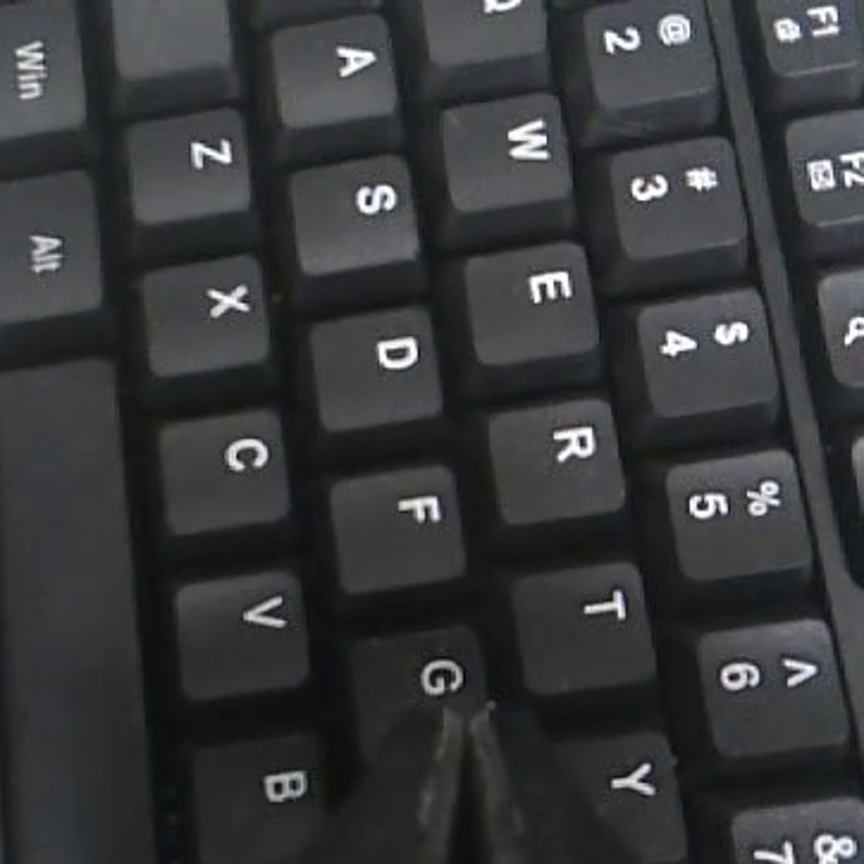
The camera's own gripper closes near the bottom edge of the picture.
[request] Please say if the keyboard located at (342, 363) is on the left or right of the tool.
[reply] left
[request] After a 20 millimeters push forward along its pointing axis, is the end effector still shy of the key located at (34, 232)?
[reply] yes
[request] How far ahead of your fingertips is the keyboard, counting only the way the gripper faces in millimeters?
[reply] approx. 33 millimeters
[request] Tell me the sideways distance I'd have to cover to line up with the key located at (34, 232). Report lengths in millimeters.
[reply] 51 millimeters left
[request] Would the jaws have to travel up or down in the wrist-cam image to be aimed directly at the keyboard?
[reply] up
